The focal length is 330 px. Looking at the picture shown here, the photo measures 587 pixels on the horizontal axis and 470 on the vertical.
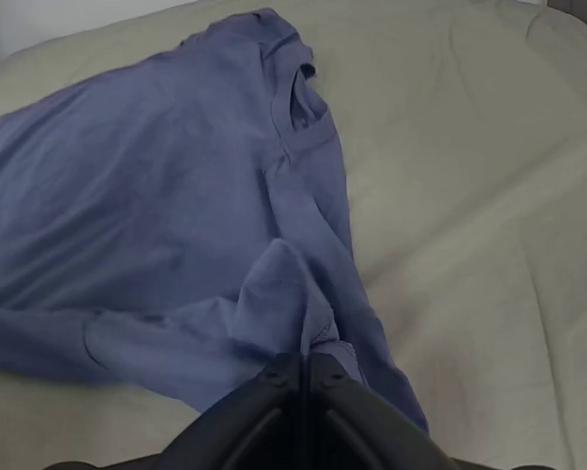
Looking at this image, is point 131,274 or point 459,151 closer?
point 131,274

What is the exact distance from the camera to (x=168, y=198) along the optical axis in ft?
0.795

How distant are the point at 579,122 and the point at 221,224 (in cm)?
39.9

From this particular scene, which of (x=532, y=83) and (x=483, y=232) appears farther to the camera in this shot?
(x=532, y=83)

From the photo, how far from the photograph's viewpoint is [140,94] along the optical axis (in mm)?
341

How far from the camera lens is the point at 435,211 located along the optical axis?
0.231 metres

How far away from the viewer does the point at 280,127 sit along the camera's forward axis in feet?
0.901

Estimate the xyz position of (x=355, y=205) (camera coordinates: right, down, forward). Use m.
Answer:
(0.046, -0.022, 0.243)

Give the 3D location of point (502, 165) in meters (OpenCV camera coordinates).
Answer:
(0.183, -0.059, 0.249)

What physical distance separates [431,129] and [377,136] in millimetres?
55

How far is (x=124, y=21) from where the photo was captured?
2.575ft

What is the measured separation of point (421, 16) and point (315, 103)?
408 mm

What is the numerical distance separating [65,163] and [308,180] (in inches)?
10.08

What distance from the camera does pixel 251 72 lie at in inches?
13.26

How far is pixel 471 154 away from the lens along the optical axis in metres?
0.261

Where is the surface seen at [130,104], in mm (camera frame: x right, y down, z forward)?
(-187, -144, 330)

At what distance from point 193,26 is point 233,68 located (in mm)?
355

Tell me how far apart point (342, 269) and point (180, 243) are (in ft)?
0.361

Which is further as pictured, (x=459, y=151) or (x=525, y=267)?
(x=459, y=151)

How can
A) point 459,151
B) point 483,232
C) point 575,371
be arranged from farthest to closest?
point 459,151 → point 483,232 → point 575,371

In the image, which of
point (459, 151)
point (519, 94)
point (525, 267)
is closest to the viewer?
point (525, 267)

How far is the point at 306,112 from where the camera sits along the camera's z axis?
0.285 m

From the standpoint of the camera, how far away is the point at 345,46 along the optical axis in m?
0.416
